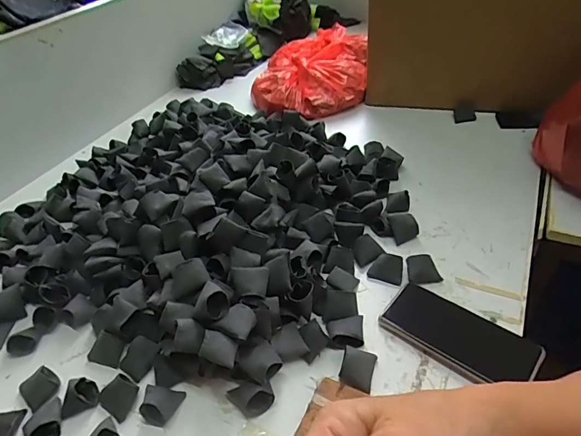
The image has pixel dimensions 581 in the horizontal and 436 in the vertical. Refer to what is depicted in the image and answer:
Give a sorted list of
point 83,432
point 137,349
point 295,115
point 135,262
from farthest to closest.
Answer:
point 295,115, point 135,262, point 137,349, point 83,432

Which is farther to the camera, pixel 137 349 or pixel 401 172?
pixel 401 172

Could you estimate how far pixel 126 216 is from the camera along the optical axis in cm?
64.3

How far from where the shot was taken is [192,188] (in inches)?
23.33

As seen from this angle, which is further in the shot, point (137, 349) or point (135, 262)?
point (135, 262)

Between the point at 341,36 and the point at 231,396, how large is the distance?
3.041ft

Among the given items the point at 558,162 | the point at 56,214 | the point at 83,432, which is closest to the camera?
the point at 83,432

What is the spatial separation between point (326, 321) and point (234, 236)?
0.154m

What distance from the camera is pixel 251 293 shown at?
47.0 cm

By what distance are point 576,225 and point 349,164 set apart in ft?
1.149

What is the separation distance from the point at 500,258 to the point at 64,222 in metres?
0.673

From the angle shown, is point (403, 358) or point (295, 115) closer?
point (403, 358)

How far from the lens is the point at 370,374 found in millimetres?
442

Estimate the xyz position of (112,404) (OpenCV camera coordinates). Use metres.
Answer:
(-0.192, 0.200, 0.446)

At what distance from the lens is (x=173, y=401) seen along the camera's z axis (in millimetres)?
437

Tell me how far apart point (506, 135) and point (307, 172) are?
420 mm

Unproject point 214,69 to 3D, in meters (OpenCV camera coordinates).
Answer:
(-0.202, -0.391, 1.095)

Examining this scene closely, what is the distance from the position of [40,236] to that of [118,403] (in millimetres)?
356

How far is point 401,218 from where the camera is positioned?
1.983ft

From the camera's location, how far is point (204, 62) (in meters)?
1.090

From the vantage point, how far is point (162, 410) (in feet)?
1.387

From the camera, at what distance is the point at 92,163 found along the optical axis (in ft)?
2.625

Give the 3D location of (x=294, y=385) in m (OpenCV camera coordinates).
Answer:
(0.004, 0.182, 0.450)
